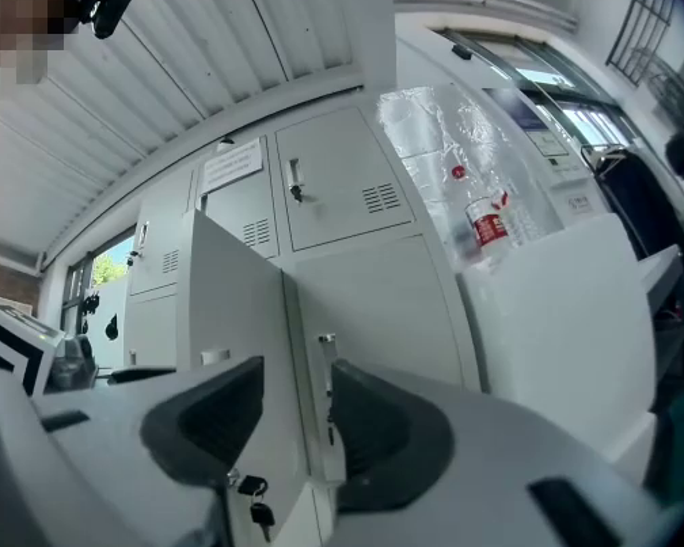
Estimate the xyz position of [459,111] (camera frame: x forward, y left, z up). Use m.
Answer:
(0.554, -0.419, 0.523)

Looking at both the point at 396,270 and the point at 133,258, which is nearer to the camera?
the point at 396,270

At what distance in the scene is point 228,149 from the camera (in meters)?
0.533

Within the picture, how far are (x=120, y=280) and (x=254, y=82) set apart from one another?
2.266 meters

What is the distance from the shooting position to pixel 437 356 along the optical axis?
337 millimetres

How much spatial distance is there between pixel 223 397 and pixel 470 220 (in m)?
0.507

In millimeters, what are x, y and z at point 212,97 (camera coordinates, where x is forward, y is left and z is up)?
(1003, 887, 1307)

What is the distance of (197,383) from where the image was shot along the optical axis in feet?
0.218

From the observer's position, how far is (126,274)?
136.4cm

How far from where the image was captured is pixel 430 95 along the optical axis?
1.929ft

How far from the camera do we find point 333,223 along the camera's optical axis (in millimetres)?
423

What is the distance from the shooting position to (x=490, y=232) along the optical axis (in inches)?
15.29

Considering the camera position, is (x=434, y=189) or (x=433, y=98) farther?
(x=433, y=98)

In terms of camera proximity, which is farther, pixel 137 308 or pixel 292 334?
pixel 137 308

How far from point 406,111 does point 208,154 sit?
53.97 inches

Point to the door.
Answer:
(230, 310)

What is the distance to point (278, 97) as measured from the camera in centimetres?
108.8

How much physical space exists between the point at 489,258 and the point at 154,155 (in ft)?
7.354
